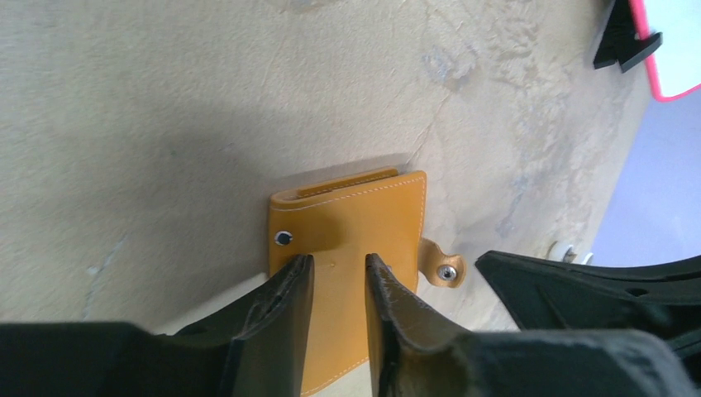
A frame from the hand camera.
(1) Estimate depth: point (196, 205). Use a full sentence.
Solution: The camera depth at point (196, 205) is 120 mm.
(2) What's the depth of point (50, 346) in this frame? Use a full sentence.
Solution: The distance from the camera to point (50, 346) is 31 mm.
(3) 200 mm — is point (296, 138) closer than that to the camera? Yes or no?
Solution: yes
